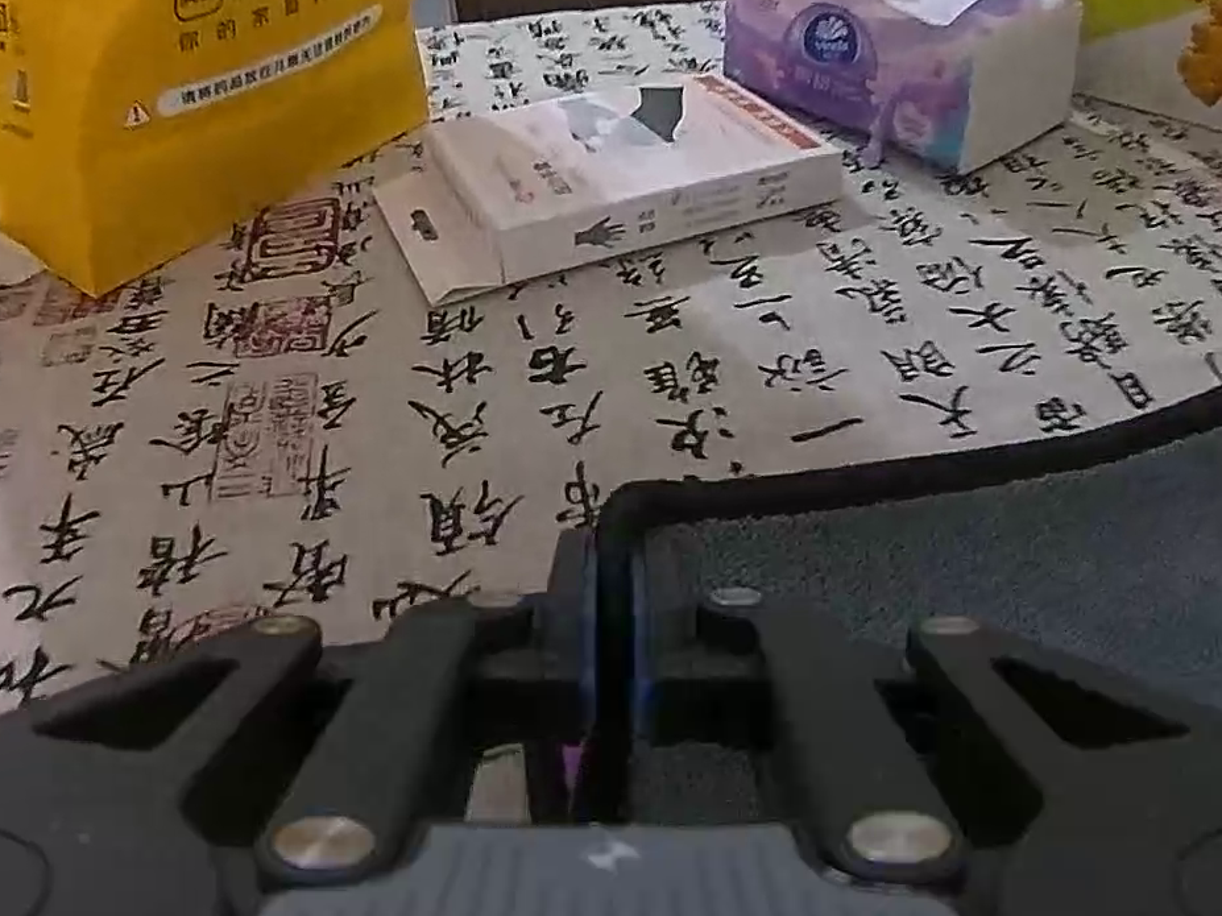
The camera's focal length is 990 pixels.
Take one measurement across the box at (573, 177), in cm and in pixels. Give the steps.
Actual span ≈ 15.6 cm
Edges: (389, 226), (792, 121)
Span in the image = sqrt((792 - 389)^2 + (226 - 121)^2) = 416 px
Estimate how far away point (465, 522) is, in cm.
23.8
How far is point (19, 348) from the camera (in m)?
0.304
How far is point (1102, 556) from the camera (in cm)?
20.5
